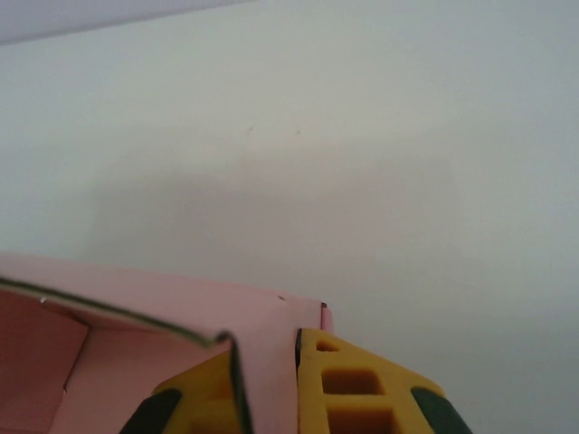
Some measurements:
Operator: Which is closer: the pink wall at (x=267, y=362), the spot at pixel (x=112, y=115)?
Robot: pink wall at (x=267, y=362)
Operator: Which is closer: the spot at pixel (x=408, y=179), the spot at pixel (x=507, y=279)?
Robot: spot at pixel (x=507, y=279)
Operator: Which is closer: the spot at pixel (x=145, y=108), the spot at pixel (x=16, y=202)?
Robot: spot at pixel (x=16, y=202)
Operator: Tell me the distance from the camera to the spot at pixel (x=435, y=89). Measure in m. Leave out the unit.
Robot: 0.278
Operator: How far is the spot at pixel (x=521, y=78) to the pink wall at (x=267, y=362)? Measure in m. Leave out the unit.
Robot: 0.305
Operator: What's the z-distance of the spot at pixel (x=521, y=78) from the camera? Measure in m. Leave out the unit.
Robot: 0.273
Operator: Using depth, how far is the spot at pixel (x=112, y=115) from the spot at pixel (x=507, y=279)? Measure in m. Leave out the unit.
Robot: 0.326
